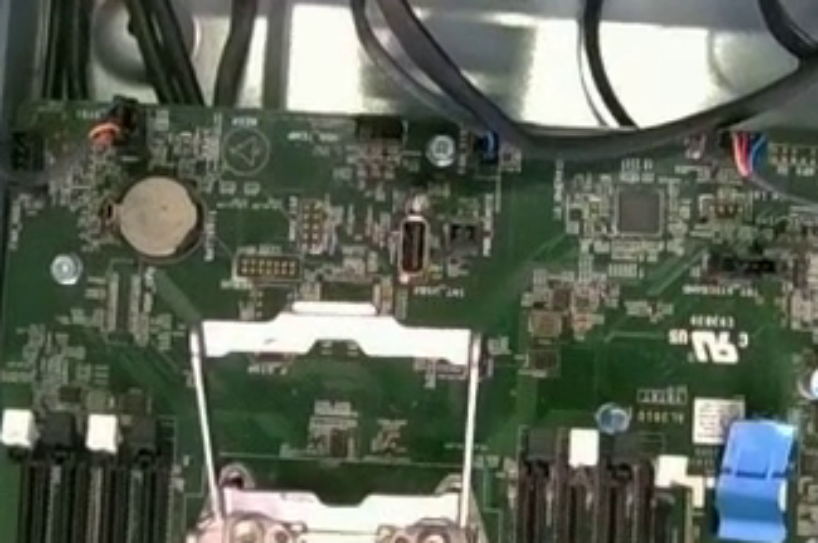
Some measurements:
Q1. The blue clip seen at [753, 481] width in inches?
A1. Approx. 0.7 inches

Q2. Longest visible extent of the blue clip seen at [753, 481] in inches?
A2. Approx. 1.2 inches

Q3. So how far away from us is the blue clip seen at [753, 481] in this picture in inches?
A3. Approx. 9.8 inches

